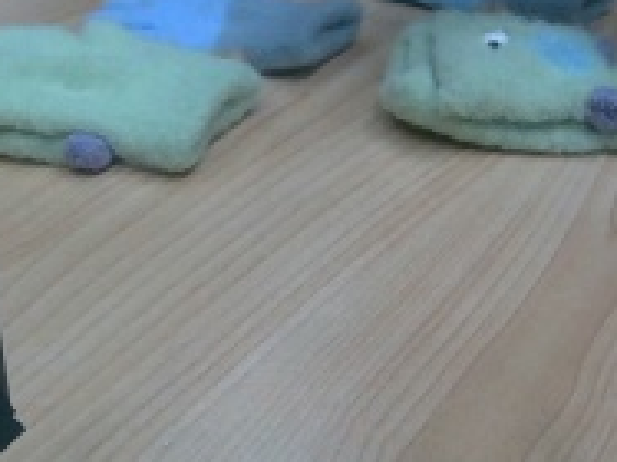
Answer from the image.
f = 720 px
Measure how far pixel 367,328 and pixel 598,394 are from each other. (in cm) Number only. 5.6
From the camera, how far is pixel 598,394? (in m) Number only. 0.166
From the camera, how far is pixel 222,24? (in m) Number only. 0.319
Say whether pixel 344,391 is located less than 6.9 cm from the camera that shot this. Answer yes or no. No.
